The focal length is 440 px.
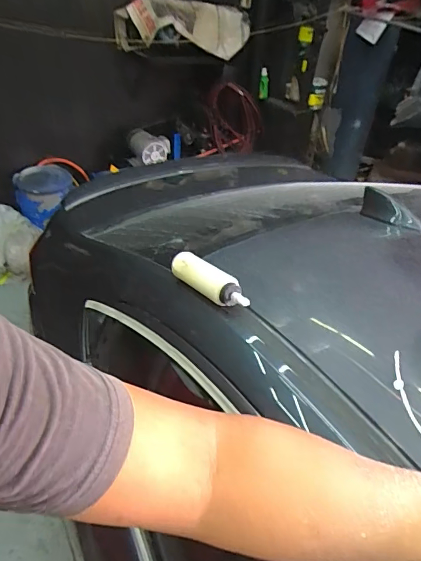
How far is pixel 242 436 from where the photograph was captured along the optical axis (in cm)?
35.5

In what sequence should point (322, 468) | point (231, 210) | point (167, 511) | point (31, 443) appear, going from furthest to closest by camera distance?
1. point (231, 210)
2. point (322, 468)
3. point (167, 511)
4. point (31, 443)

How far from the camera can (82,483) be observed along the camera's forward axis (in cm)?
27.2

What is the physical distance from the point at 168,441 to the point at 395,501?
0.184 metres

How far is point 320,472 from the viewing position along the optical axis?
13.69 inches

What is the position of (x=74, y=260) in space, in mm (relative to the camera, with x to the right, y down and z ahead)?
(-636, -94, 2048)

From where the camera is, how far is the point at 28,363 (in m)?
0.266

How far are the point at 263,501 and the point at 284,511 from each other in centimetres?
1.7

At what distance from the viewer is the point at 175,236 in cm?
114.8

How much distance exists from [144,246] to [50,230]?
3.637 ft

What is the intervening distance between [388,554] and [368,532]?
0.087 ft

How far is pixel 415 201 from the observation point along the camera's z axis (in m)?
1.245

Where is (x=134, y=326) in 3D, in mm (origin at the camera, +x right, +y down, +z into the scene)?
(-160, 97, 925)

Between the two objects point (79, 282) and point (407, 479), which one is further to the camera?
point (79, 282)

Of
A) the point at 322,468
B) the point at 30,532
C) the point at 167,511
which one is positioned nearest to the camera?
the point at 167,511

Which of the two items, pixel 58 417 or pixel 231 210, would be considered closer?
pixel 58 417

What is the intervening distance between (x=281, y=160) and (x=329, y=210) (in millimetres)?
1129

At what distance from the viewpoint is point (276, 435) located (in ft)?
1.196

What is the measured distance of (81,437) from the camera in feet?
0.892

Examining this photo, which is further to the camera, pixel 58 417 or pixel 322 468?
pixel 322 468

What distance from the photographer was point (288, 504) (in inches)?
12.93

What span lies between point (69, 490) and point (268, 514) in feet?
0.484

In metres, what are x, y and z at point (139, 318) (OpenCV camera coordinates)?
(-0.150, 0.080, 0.924)
